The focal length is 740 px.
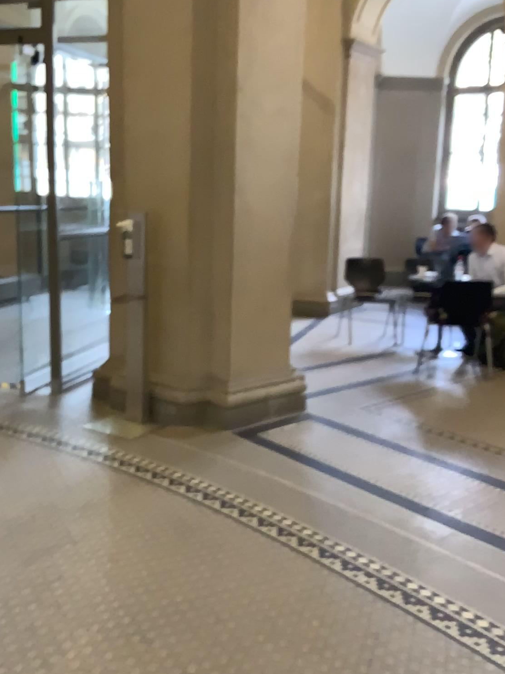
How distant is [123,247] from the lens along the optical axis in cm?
482

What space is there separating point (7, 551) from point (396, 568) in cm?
160

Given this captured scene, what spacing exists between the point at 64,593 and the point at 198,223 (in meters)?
2.48

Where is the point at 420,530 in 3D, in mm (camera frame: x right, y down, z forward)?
(757, 872, 3370)

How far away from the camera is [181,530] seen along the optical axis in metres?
3.27

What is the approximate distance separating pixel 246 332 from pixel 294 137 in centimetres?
129

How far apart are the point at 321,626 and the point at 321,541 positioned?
63cm

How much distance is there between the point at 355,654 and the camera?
8.15ft

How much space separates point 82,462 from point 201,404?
3.21ft

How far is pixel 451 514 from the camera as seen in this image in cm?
356

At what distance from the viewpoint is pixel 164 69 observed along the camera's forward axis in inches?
175

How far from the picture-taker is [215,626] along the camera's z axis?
8.50ft

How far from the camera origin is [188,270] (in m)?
4.64

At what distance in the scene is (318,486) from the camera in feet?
12.5

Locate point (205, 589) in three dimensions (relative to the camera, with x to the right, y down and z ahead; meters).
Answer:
(-0.18, 0.95, 2.82)

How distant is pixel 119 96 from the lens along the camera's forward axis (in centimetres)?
469

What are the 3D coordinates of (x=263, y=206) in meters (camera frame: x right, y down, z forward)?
(0.07, -0.82, 4.62)

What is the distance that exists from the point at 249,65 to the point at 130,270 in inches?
58.5
